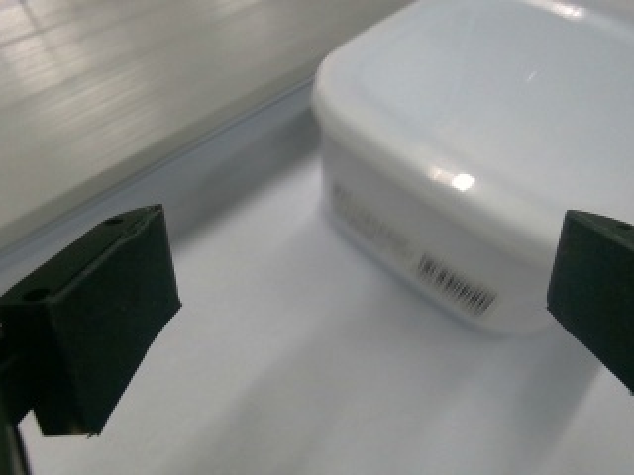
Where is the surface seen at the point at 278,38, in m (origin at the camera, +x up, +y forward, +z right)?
(0.110, 0.238, -0.021)

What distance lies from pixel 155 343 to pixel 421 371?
0.303 feet

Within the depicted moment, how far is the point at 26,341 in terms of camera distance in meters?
0.065

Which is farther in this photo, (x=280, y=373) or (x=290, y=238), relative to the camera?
(x=290, y=238)

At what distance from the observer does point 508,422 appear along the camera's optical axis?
13.7 centimetres

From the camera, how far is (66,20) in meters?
0.246

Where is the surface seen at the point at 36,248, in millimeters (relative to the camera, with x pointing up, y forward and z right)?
(-4, 174, -111)

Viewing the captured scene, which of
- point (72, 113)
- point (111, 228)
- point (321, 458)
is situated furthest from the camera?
point (72, 113)

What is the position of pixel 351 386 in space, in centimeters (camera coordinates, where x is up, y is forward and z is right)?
(-5.0, 14.3, 1.2)

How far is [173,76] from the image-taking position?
21.6 centimetres

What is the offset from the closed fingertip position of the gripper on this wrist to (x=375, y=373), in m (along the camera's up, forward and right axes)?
(-0.044, 0.035, 0.006)

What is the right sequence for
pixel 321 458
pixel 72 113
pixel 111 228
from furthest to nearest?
pixel 72 113, pixel 321 458, pixel 111 228

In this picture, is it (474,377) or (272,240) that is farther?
(272,240)

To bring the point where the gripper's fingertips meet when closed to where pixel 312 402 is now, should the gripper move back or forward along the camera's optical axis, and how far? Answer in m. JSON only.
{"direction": "forward", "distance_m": 0.029}

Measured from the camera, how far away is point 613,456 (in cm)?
13.1

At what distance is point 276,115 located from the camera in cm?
22.4

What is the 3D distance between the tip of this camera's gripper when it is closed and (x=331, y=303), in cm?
5.6

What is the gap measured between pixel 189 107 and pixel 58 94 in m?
0.064

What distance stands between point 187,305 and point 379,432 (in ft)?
0.265

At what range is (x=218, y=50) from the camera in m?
0.231

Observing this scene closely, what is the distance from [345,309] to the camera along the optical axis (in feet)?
0.526

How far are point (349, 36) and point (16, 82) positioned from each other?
171 mm

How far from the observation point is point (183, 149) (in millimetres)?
202

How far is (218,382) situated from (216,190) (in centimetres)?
8.6

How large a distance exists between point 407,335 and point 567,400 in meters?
0.057

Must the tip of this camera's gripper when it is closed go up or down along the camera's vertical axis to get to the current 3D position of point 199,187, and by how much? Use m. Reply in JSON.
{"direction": "up", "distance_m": 0.025}

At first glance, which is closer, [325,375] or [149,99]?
[325,375]
